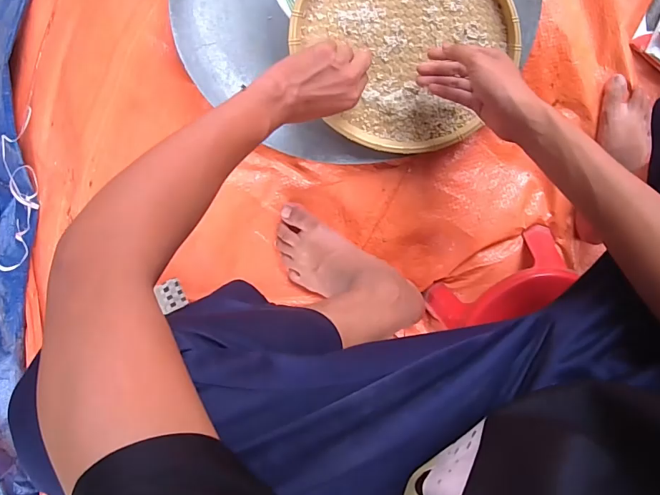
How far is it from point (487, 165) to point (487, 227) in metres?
0.084

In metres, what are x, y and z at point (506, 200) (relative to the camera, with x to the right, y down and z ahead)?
(0.240, -0.062, 0.563)

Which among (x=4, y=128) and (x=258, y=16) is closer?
(x=258, y=16)

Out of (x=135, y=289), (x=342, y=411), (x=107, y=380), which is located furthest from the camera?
(x=342, y=411)

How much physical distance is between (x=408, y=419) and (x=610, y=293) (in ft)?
0.698

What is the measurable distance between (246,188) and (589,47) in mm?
532

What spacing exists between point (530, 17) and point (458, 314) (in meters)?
0.392

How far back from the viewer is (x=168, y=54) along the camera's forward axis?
0.584 metres

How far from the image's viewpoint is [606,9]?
452 millimetres

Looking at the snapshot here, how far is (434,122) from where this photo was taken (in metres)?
0.512

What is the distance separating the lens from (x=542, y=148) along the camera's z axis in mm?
349

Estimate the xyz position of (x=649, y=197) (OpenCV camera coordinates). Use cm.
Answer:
(25.1, -3.6, 27.8)

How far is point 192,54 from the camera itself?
533 mm

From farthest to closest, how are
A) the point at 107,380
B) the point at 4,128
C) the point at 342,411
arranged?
the point at 4,128, the point at 342,411, the point at 107,380

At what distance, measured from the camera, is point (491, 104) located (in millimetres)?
374

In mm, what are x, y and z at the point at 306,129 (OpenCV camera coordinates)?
(-30, -153, 555)

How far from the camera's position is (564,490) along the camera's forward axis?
0.183 metres

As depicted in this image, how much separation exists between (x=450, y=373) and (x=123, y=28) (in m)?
0.656

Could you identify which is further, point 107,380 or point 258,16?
point 258,16

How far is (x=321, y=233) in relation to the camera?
58.0cm

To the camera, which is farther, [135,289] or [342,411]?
[342,411]

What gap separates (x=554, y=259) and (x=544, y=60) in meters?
0.266

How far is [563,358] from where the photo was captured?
1.052ft
